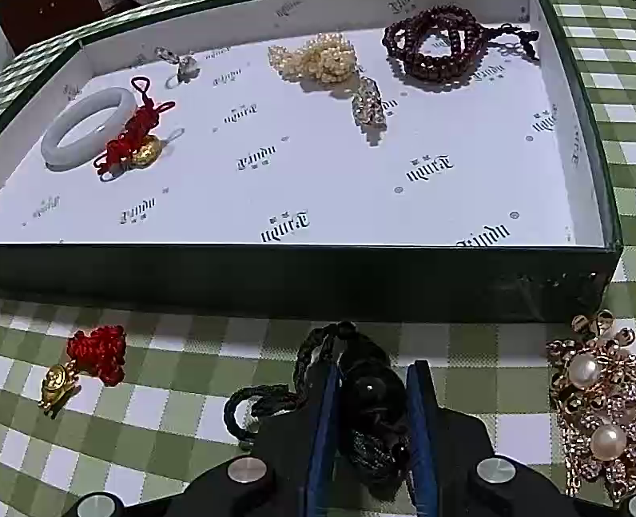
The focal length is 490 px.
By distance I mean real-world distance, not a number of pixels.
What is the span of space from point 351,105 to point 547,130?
3.62 inches

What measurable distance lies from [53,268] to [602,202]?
0.190 metres

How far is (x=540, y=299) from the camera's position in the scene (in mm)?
124

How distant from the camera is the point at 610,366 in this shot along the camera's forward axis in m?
0.108

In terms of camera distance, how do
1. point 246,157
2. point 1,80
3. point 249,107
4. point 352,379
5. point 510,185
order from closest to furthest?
point 352,379
point 510,185
point 246,157
point 249,107
point 1,80

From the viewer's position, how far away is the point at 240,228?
7.51 inches

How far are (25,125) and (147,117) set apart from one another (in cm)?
13.4

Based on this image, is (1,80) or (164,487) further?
(1,80)

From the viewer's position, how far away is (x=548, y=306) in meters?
0.126

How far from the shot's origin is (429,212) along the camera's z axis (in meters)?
0.172

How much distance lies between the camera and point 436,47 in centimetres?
24.7

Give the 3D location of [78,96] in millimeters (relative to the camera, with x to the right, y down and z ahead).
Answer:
(-187, -123, 334)

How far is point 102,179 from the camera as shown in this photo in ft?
0.797

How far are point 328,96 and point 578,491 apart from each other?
0.668 feet

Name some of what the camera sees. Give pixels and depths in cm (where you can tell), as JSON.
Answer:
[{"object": "dark green tray", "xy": [254, 276], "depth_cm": 14.3}, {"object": "white jade bangle", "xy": [86, 129]}, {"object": "black bead cord", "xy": [366, 391]}, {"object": "gold charm", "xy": [57, 386], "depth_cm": 15.9}, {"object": "red knot charm", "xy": [132, 144], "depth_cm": 23.8}]

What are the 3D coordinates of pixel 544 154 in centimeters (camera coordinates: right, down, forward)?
(8.8, -4.1, 17.6)

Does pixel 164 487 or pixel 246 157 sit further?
pixel 246 157

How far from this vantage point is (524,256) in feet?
0.365
